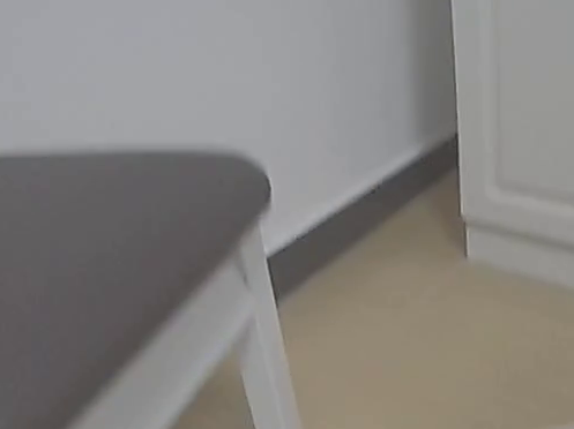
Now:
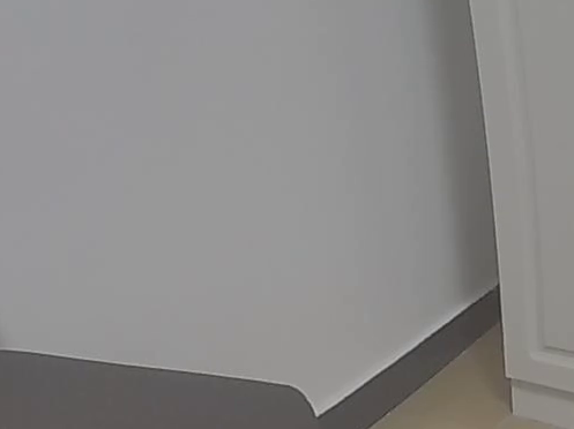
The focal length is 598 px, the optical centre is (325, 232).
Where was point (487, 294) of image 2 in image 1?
[445, 140]
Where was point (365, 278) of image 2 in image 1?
[318, 113]
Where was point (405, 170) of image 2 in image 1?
[362, 4]
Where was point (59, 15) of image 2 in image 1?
out of view
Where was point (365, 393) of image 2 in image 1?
[317, 234]
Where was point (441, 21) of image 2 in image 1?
out of view
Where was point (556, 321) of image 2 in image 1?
[514, 158]
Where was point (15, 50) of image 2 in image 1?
out of view
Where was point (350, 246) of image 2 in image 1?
[303, 77]
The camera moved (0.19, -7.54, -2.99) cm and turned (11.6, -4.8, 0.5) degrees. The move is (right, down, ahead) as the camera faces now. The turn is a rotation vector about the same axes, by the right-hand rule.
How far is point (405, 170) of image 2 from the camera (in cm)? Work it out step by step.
Match in image 1: (362, 4)
Lens distortion: too large to triangulate
Depth by eye ≈ 108.0 cm
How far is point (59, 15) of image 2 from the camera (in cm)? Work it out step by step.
Match in image 1: out of view, so can't triangulate
Depth by eye ≈ 62.0 cm
